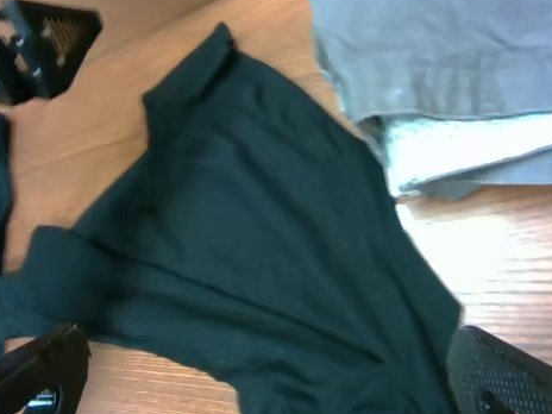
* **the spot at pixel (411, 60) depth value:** 26 centimetres
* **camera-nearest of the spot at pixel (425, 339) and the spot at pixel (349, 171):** The spot at pixel (425, 339)
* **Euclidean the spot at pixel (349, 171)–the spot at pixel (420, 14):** 15 centimetres
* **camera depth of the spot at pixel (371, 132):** 29 centimetres
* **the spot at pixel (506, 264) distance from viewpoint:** 32 centimetres
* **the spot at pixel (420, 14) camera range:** 28 centimetres
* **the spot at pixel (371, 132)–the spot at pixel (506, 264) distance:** 16 centimetres
